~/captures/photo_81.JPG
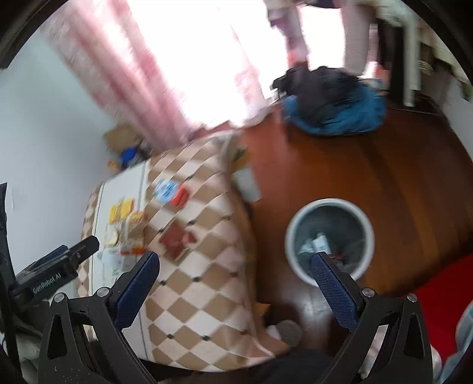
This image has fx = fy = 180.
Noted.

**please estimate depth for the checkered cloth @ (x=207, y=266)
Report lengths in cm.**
31.5 cm

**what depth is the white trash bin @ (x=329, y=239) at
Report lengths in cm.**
59.5 cm

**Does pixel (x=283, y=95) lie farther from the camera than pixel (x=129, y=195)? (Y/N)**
Y

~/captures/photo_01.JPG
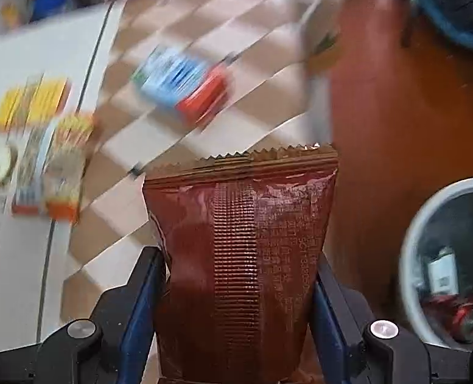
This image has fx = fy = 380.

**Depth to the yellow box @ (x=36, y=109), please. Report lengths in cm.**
37.6 cm

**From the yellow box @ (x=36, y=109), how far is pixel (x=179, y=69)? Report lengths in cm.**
18.5 cm

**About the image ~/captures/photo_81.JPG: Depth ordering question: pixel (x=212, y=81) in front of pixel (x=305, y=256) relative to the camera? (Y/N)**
N

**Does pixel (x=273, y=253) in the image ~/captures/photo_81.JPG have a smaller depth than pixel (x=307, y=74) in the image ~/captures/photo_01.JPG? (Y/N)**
N

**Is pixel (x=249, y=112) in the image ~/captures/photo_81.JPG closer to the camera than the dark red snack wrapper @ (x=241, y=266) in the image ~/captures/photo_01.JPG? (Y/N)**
N

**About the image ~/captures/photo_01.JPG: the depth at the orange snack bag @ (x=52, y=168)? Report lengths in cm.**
30.4 cm

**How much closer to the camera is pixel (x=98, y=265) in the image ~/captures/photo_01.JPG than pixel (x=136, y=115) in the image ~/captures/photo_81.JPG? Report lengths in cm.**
47.0 cm

